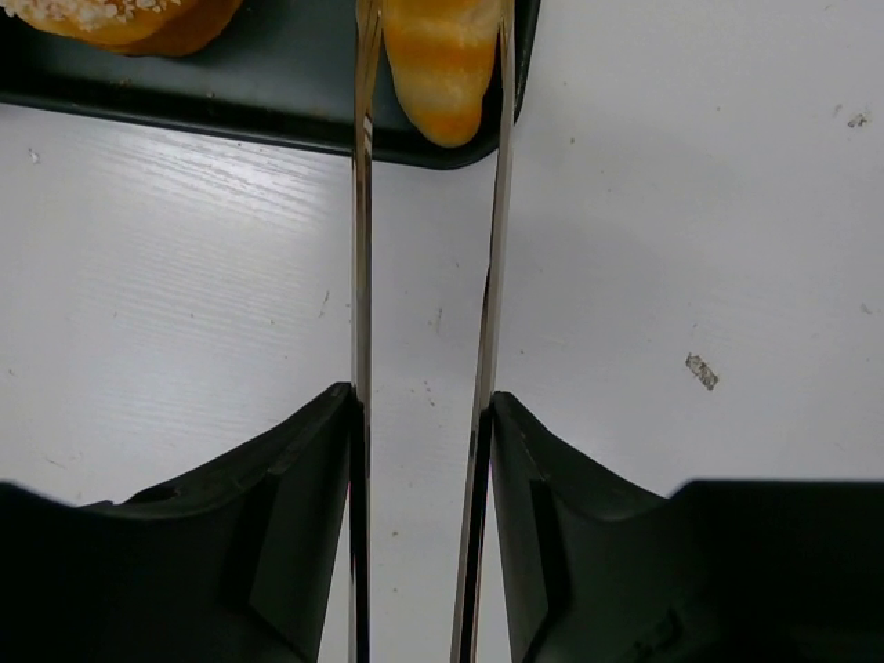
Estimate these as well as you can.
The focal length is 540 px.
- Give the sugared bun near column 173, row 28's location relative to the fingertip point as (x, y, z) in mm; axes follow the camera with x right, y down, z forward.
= -97, -135, 56
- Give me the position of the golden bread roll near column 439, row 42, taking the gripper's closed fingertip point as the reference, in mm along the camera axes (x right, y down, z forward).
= 5, -129, 57
